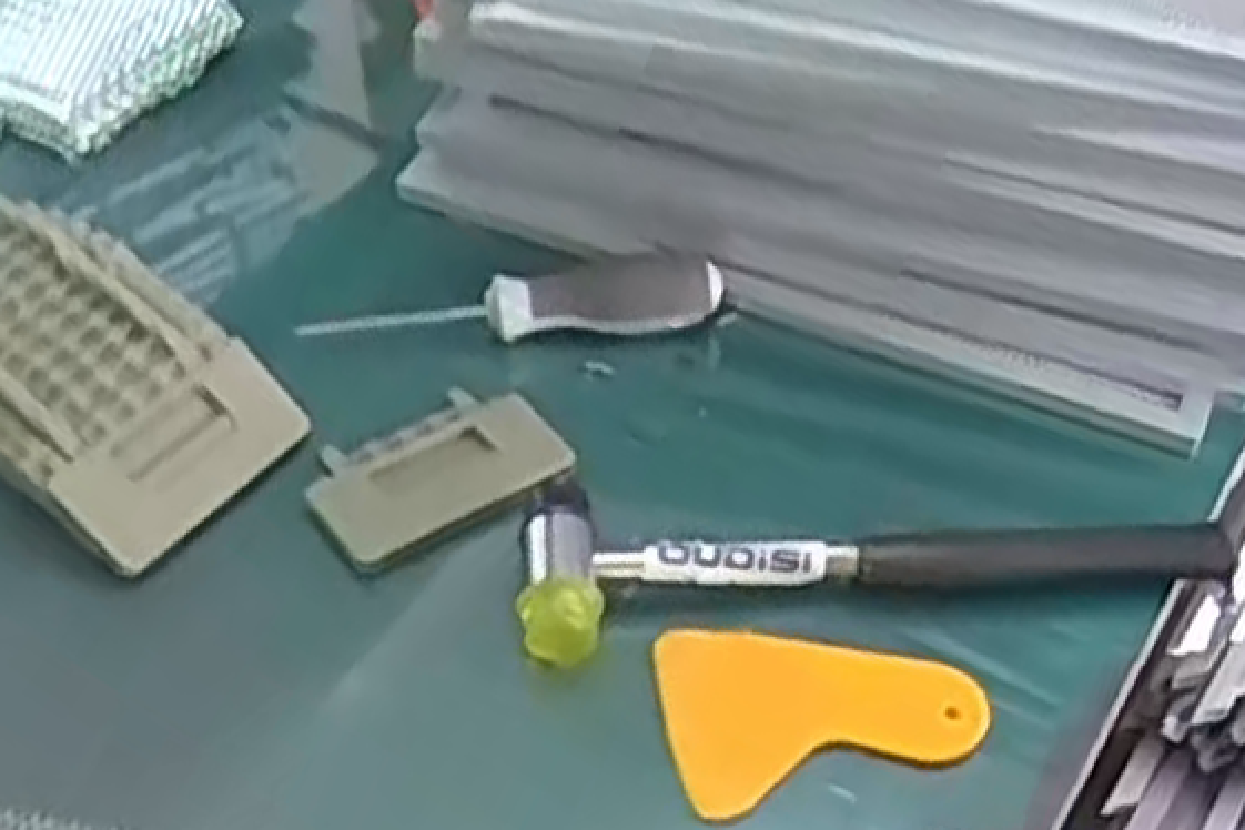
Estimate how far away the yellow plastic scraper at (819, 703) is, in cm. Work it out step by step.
Edge pixels: (672, 764), (982, 685)
Actual size ~ 10.4 cm
Apparent size = sqrt((982 - 672)**2 + (764 - 685)**2) = 320 px
Focal length ~ 1660 px
Depth = focal length * actual size / apparent size = 1660 * 10.4 / 320 = 54.0 cm
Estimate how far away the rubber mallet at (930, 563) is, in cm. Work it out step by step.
Edge pixels: (520, 541), (1228, 586)
Actual size ~ 24.2 cm
Apparent size = sqrt((1228 - 520)**2 + (586 - 541)**2) = 709 px
Depth = focal length * actual size / apparent size = 1660 * 24.2 / 709 = 56.7 cm
